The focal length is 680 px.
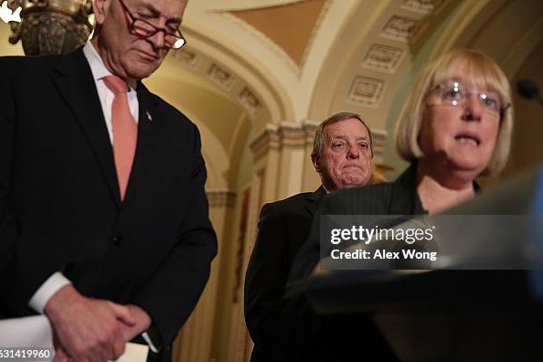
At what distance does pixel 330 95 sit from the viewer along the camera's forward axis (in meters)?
9.75

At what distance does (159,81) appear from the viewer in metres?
12.6

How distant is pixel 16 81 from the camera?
1.70m

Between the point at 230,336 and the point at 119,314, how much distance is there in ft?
30.3

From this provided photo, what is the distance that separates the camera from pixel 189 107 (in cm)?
1327

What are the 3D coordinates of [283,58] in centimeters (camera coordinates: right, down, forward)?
(18, -181, 1009)

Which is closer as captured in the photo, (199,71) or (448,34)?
(448,34)

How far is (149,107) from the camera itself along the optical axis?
1.89 meters

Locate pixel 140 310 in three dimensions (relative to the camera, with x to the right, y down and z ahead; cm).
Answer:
(-31, 31, 163)

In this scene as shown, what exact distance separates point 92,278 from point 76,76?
535mm

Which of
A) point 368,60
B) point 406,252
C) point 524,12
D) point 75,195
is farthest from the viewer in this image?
point 368,60

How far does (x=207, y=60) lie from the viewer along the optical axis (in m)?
10.5

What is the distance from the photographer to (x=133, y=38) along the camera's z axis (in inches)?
69.4

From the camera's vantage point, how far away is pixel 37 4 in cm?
346

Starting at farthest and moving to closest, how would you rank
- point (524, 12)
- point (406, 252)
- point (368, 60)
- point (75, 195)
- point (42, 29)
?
point (368, 60)
point (524, 12)
point (42, 29)
point (75, 195)
point (406, 252)

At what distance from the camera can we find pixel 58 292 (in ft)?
4.94

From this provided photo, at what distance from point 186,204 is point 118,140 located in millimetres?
261

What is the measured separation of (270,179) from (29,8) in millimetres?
6754

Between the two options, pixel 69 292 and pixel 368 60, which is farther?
pixel 368 60

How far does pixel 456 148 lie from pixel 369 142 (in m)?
0.90

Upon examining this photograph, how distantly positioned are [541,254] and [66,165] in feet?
3.58

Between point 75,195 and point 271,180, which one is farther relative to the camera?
point 271,180

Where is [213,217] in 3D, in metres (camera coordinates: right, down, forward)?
(-1.20, 0.74, 14.12)
